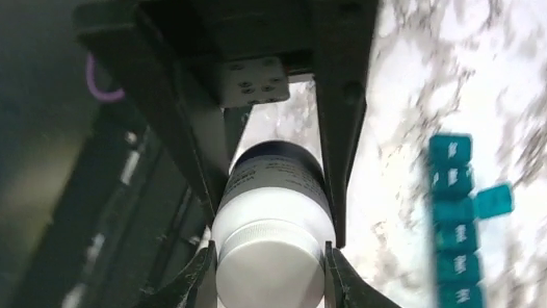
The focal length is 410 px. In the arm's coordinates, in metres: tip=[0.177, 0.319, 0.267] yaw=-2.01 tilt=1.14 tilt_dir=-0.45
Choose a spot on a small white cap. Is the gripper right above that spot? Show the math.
Small white cap: pixel (269, 277)
Where the gripper would land: (273, 260)
Gap right in the image ≈ -0.001 m
Gap up in the image ≈ -0.006 m
Image right, in the arm's axes = (cos(yaw), sin(yaw)) = (cos(-2.01), sin(-2.01)) = (-0.425, -0.905)
Image up, in the arm's axes = (-sin(yaw), cos(yaw)) = (0.905, -0.425)
Move = gap right × image right + gap up × image up = -0.001 × (-0.425, -0.905) + (-0.006) × (0.905, -0.425) = (-0.005, 0.003) m
Goal = tip + move = (0.177, 0.319) + (-0.005, 0.003) = (0.172, 0.322) m
Distance to move = √((-0.005)² + 0.003²) = 0.006 m
Lined up (within 0.02 m)? 0.006 < 0.02, so yes
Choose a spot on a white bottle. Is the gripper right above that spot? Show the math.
White bottle: pixel (271, 230)
Where the gripper would land: (273, 260)
Gap right in the image ≈ -0.001 m
Gap up in the image ≈ 0.009 m
Image right, in the arm's axes = (cos(yaw), sin(yaw)) = (cos(-2.01), sin(-2.01)) = (-0.425, -0.905)
Image up, in the arm's axes = (-sin(yaw), cos(yaw)) = (0.905, -0.425)
Move = gap right × image right + gap up × image up = -0.001 × (-0.425, -0.905) + 0.009 × (0.905, -0.425) = (0.009, -0.003) m
Goal = tip + move = (0.177, 0.319) + (0.009, -0.003) = (0.186, 0.316) m
Distance to move = √(0.009² + (-0.003)²) = 0.009 m
Lined up (within 0.02 m)? 0.009 < 0.02, so yes
